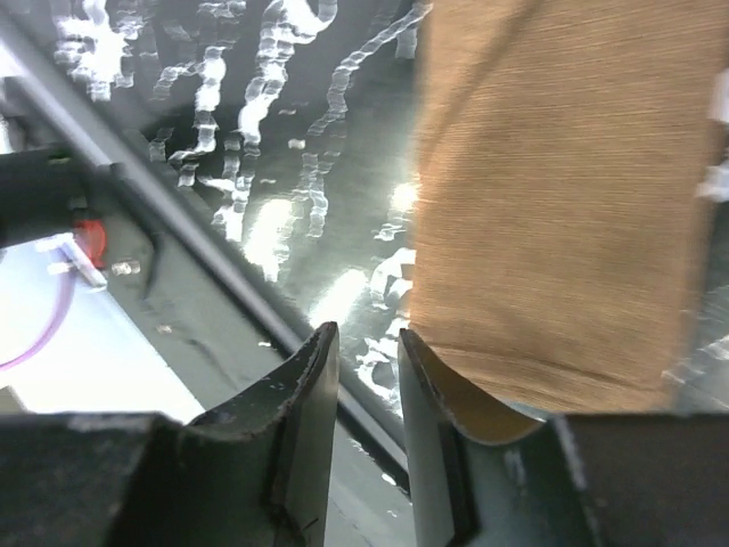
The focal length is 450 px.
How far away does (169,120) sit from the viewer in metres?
0.264

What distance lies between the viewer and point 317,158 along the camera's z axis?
0.695ft

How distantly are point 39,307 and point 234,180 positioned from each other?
1.272 feet

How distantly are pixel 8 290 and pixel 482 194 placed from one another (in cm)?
59.2

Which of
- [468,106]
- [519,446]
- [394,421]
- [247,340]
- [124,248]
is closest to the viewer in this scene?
[519,446]

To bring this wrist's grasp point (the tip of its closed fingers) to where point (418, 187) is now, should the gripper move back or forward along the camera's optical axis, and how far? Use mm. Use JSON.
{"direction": "forward", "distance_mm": 38}

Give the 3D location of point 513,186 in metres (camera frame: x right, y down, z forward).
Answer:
(0.053, -0.034, 0.165)

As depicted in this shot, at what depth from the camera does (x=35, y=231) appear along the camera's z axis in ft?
1.034

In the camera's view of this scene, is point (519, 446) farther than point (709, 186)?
No

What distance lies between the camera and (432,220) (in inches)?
7.44

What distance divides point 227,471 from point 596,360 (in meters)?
0.161

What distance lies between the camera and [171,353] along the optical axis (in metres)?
0.356

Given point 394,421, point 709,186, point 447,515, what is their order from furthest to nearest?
point 394,421, point 709,186, point 447,515

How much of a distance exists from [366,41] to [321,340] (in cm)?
12.5

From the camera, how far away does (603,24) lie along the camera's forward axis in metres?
0.133

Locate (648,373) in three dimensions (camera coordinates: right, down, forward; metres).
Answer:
(0.102, 0.035, 0.161)

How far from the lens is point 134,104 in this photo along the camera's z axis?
278 mm

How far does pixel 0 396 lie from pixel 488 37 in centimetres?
123.4

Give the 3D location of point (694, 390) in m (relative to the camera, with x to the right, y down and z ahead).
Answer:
(0.114, 0.039, 0.155)

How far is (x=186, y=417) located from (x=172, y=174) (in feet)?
0.704

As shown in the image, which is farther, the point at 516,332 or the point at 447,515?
the point at 516,332

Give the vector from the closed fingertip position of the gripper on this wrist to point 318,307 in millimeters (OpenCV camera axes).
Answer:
(-26, -4, 98)

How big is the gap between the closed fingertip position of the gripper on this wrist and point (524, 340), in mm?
75

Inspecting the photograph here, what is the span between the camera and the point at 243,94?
0.224 meters

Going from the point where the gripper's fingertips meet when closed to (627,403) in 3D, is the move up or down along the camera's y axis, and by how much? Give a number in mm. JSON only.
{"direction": "down", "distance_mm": 29}

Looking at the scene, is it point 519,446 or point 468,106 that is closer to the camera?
point 519,446

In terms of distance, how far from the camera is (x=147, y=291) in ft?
1.128
